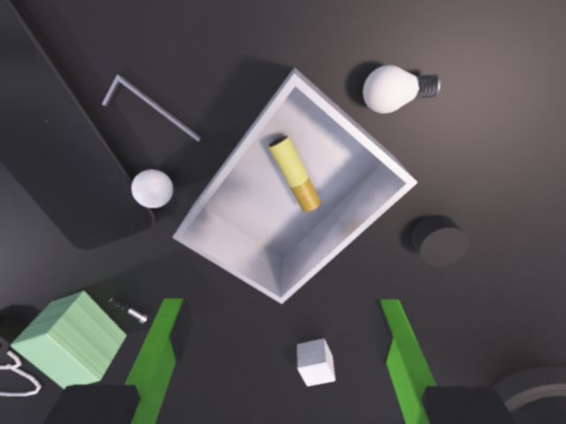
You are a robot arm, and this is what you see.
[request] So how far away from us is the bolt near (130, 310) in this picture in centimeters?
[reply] Looks like 27 centimetres.
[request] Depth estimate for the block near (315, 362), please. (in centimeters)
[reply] The camera is 27 centimetres from the block near (315, 362).
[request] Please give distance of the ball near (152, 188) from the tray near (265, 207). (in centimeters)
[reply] Roughly 8 centimetres in a straight line.
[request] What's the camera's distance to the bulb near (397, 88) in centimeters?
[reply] It's about 16 centimetres away.
